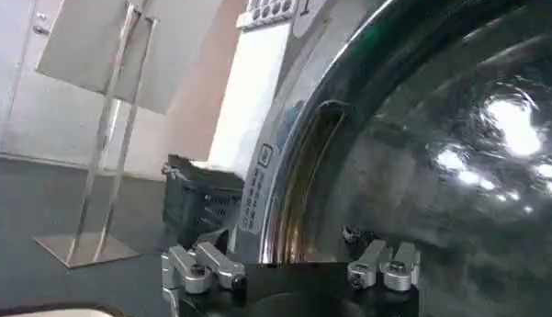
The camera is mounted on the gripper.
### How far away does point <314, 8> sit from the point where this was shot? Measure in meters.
Approximately 0.358 m

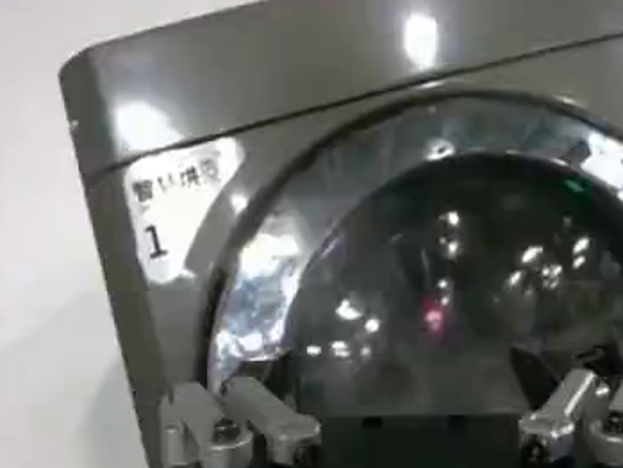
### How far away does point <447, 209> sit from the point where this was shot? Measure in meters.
Approximately 0.589 m

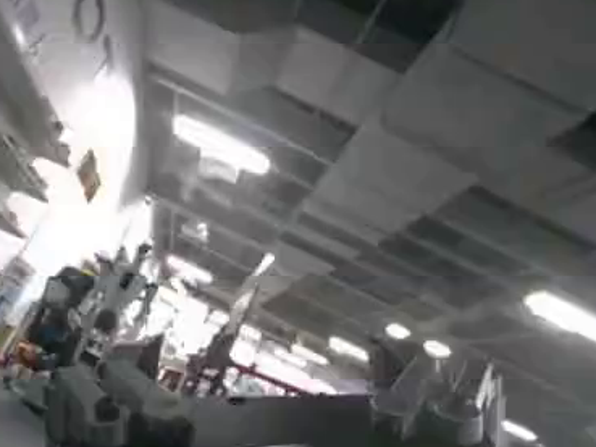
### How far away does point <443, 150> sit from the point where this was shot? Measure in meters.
Approximately 4.503 m

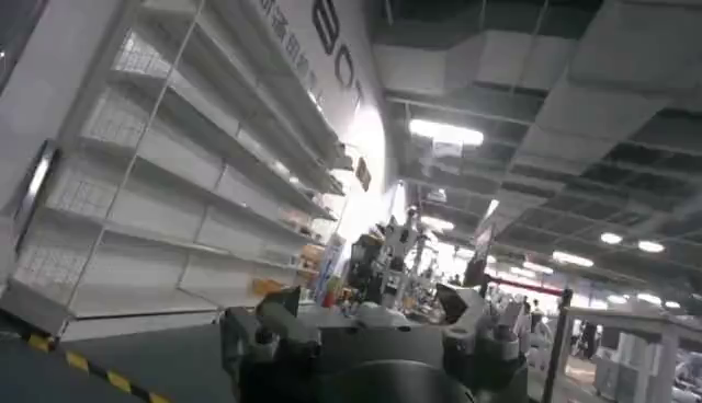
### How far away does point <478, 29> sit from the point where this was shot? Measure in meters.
Approximately 4.337 m

